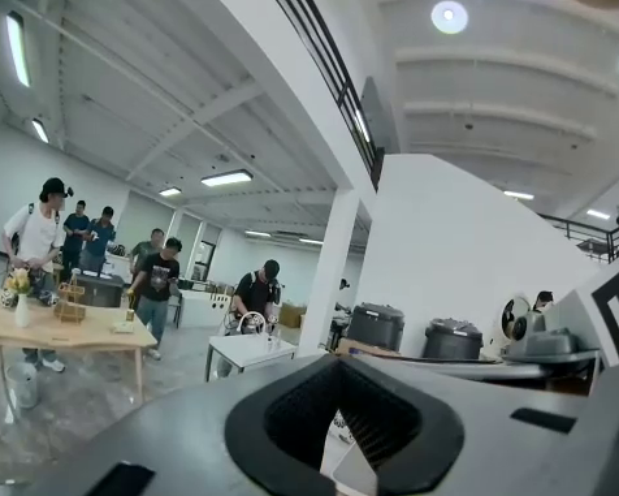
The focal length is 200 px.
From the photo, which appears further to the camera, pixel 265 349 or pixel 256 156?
pixel 256 156

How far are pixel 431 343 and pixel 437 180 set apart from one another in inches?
95.51

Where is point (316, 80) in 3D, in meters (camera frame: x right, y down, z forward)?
(0.023, -1.311, 1.284)

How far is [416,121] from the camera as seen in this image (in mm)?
4498

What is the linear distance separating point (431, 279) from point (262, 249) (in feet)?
15.870

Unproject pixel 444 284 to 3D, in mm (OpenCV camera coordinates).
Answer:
(1770, 470, 2204)

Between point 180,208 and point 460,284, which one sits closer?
point 460,284

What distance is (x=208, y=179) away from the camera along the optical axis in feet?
9.135

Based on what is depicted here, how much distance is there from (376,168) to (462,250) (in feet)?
6.630

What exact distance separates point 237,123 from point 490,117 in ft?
18.819

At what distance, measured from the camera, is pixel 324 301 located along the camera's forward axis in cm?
199.0

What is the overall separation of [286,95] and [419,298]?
103.34 inches

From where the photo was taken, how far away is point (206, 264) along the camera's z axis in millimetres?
5370

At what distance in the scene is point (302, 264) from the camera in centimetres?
543.8

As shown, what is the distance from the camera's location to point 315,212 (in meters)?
4.178

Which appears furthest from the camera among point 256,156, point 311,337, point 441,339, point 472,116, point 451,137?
point 451,137

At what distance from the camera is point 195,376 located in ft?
6.311

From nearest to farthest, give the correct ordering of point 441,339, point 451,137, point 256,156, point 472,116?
point 441,339
point 256,156
point 472,116
point 451,137

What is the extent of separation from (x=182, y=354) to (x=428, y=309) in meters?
3.437

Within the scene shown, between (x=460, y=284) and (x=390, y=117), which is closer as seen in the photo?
(x=460, y=284)

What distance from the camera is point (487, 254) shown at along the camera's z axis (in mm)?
2021

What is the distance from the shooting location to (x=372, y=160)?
3.226m

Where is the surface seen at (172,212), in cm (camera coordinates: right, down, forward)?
(-398.9, -104.9, 517.9)
